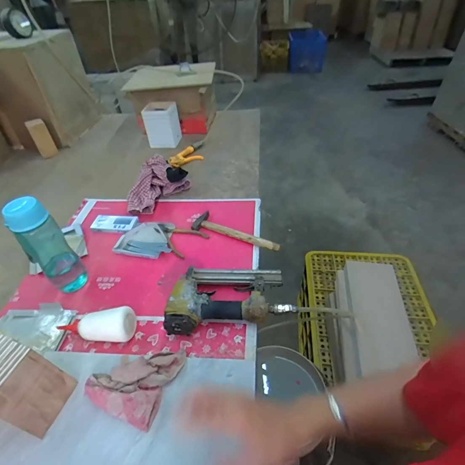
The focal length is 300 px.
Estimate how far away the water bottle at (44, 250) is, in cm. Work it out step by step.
Edge pixels: (14, 199), (76, 291)
Actual size across the view ≈ 23.6 cm
Size in pixels = √((76 − 14)² + (291 − 199)²) = 111 px
Distance = focal length × actual size ÷ size in pixels = 300 × 23.6 ÷ 111 = 63.8 cm
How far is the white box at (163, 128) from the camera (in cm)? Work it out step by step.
Edge pixels: (161, 101), (161, 148)
Actual size across the view ≈ 18.6 cm
Size in pixels = 148 − 101 = 47 px
Distance = focal length × actual size ÷ size in pixels = 300 × 18.6 ÷ 47 = 118.7 cm
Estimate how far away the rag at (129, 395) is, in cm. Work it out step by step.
Edge pixels: (182, 349), (139, 429)
Actual size across the view ≈ 15.5 cm
Size in pixels = √((182 − 139)² + (429 − 349)²) = 91 px
Distance = focal length × actual size ÷ size in pixels = 300 × 15.5 ÷ 91 = 51.1 cm
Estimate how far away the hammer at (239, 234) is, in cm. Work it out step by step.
Edge pixels: (192, 223), (280, 245)
Actual size across the view ≈ 23.6 cm
Size in pixels = √((280 − 192)² + (245 − 223)²) = 91 px
Distance = focal length × actual size ÷ size in pixels = 300 × 23.6 ÷ 91 = 77.8 cm
